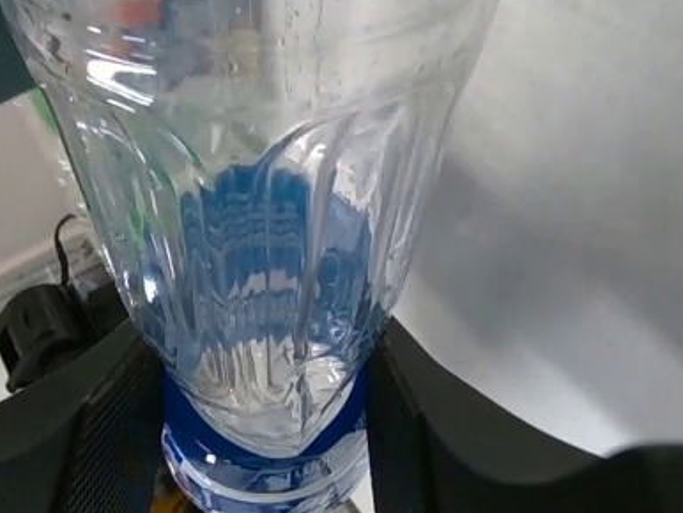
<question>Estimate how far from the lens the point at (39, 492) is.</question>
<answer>Looks like 2.8 in.</answer>
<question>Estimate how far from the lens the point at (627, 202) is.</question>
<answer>Looks like 5.7 in.</answer>
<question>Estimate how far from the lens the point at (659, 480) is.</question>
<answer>Looks like 1.3 in.</answer>
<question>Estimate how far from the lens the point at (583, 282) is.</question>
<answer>Looks like 6.6 in.</answer>
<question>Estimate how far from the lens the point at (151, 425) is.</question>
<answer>Looks like 4.7 in.</answer>
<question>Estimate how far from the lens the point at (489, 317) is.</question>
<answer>Looks like 8.3 in.</answer>
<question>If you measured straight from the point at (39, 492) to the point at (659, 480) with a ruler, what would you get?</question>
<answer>Looks like 2.4 in.</answer>
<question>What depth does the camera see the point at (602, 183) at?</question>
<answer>5.8 in from the camera.</answer>
